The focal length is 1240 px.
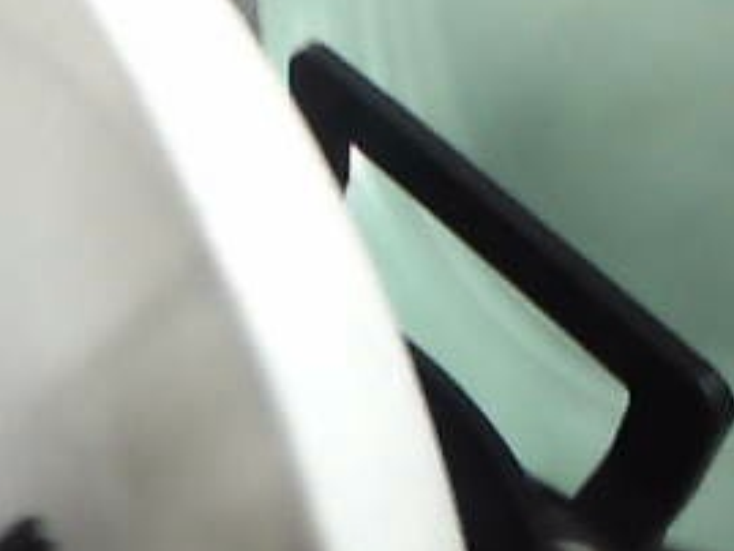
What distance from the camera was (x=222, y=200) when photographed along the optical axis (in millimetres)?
85

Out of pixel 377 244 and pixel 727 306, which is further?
pixel 377 244

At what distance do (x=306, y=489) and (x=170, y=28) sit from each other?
3.5 centimetres

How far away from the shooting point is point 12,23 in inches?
5.61

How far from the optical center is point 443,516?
0.090 metres

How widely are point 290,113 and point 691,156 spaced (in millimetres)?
154

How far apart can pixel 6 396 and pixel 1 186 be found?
31 millimetres

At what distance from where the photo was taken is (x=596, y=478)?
9.08 inches

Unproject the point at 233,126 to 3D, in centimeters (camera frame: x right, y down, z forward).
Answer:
(-1.0, -1.1, 8.8)

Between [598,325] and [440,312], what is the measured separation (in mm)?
60

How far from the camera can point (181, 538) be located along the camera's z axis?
0.145m

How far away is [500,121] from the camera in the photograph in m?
0.258

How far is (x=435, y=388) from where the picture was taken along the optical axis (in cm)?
25.7

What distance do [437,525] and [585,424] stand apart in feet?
0.527

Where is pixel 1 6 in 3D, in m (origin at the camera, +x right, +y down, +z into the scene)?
(-0.043, -0.031, 0.143)

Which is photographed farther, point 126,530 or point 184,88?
point 126,530

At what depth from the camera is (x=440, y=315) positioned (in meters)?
0.264

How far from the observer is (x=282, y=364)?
8.3cm

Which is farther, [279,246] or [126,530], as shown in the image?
[126,530]

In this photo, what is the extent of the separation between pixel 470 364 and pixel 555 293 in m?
0.049

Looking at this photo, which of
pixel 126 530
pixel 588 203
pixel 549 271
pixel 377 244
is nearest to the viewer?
pixel 126 530

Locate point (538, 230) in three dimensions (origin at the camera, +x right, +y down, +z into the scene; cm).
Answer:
(2.9, -0.8, 21.5)

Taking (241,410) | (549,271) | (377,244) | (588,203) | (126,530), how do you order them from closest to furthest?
(241,410) → (126,530) → (549,271) → (588,203) → (377,244)
